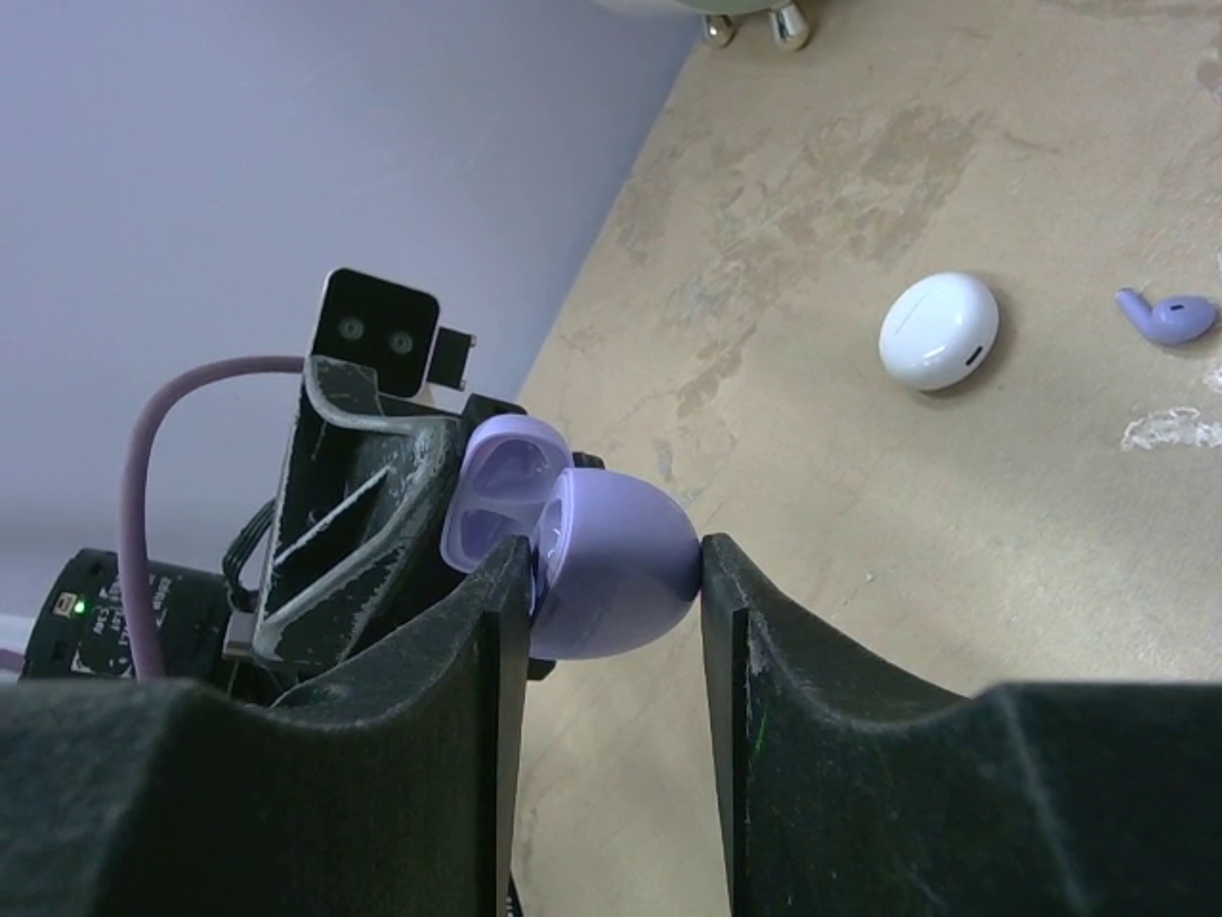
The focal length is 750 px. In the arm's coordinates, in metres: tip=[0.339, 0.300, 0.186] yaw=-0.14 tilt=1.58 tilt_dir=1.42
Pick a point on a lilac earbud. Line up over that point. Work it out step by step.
Lilac earbud: pixel (1165, 316)
Spot straight below the gripper: (617, 548)
Offset right in the picture ~ 0.083 m
Offset up in the picture ~ 0.105 m
Picture right, in the arm's axes = (cos(yaw), sin(yaw)) = (cos(-0.14), sin(-0.14)) = (0.990, -0.140)
Picture up, in the arm's axes = (-sin(yaw), cos(yaw)) = (0.140, 0.990)
Move = offset right * picture right + offset up * picture up = 0.083 * (0.990, -0.140) + 0.105 * (0.140, 0.990) = (0.097, 0.092) m
Goal = tip + move = (0.339, 0.300) + (0.097, 0.092) = (0.436, 0.392) m
Length of the move = sqrt(0.097**2 + 0.092**2) = 0.134 m
Lined up before the move (within 0.02 m)? 0.134 >= 0.02, so no
